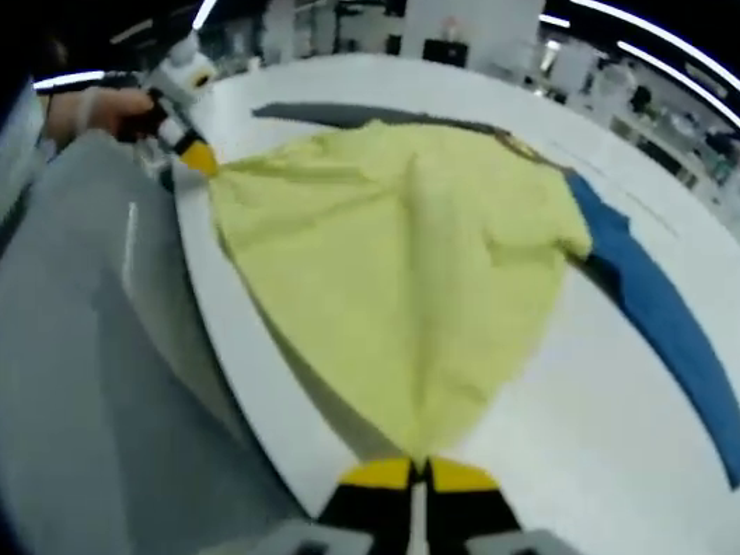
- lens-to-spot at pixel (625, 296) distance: 183 mm
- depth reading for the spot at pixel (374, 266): 192 mm
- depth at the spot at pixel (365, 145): 318 mm
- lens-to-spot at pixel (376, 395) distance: 134 mm
